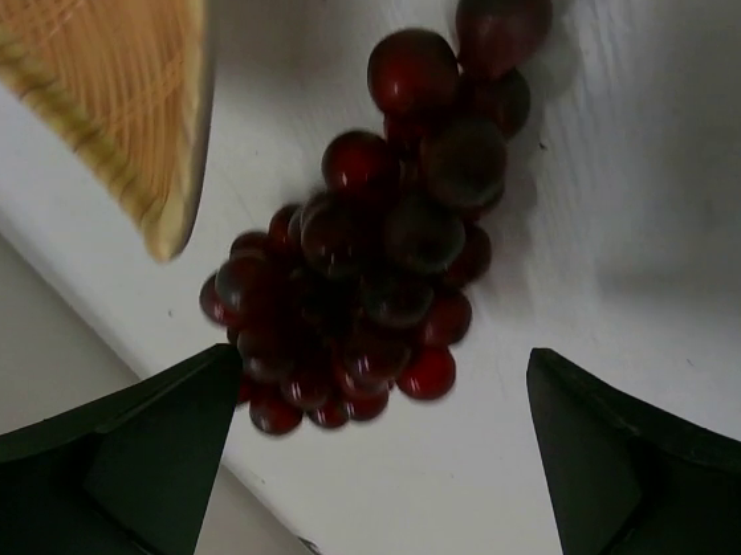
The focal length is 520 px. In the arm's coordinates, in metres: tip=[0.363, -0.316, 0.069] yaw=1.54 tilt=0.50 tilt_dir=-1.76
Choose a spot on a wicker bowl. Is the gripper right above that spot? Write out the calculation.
Wicker bowl: at (105, 56)
Where the gripper would land: (380, 358)
Offset right in the picture ≈ -0.106 m
Offset up in the picture ≈ 0.059 m
Picture right, in the arm's axes = (cos(yaw), sin(yaw)) = (cos(1.54), sin(1.54)) = (0.031, 1.000)
Picture up, in the arm's axes = (-sin(yaw), cos(yaw)) = (-1.000, 0.031)
Move = offset right · picture right + offset up · picture up = -0.106 · (0.031, 1.000) + 0.059 · (-1.000, 0.031) = (-0.062, -0.104) m
New position = tip + move = (0.363, -0.316) + (-0.062, -0.104) = (0.301, -0.420) m
Length of the move = √((-0.062)² + (-0.104)²) = 0.121 m
Lined up (within 0.02 m)? 0.121 ≥ 0.02, so no
